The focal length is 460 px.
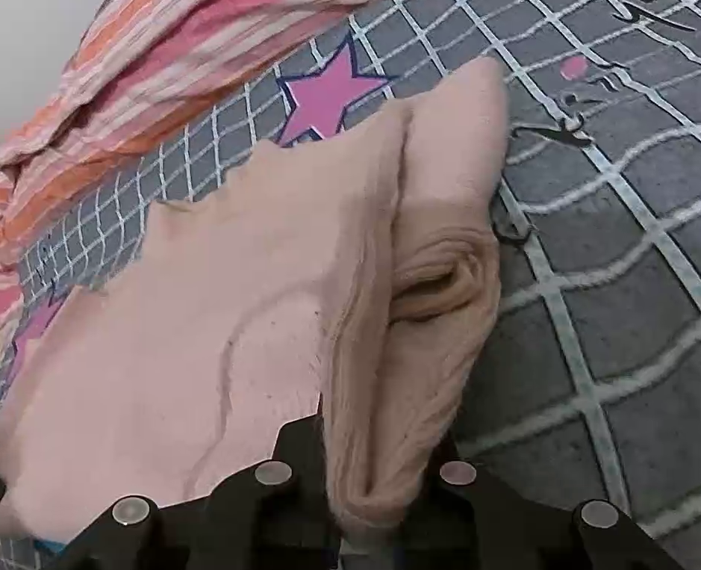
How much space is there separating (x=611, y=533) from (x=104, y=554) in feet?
0.288

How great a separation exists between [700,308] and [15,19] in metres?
1.128

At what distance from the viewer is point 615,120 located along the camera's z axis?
15.9 cm

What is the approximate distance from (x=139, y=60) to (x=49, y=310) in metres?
0.328

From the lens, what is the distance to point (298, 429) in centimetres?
10.6

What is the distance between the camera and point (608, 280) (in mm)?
123

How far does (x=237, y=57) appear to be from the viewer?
417 millimetres

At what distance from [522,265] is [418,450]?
0.266ft

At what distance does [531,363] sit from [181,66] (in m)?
0.463

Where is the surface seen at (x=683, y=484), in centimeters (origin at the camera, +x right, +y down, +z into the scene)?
(7.7, 4.7, 7.9)

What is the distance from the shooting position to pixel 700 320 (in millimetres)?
94

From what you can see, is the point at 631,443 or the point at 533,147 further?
the point at 533,147

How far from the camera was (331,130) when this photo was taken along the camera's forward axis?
32.8cm

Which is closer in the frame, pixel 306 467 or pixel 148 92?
pixel 306 467

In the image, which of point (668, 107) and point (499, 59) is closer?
point (668, 107)

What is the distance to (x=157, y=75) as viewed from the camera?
17.39 inches

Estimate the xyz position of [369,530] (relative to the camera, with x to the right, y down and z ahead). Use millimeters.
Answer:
(3, 46, 77)

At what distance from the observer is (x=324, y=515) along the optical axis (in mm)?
79

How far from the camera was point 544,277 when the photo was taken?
0.452 ft

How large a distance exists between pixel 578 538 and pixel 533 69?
24.1 cm

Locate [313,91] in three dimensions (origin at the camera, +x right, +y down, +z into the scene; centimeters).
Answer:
(-3.1, -16.1, 36.1)

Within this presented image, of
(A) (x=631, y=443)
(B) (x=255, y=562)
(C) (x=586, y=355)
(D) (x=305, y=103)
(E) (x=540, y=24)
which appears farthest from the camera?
(D) (x=305, y=103)

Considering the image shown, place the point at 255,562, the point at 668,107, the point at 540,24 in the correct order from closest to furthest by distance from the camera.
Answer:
the point at 255,562, the point at 668,107, the point at 540,24
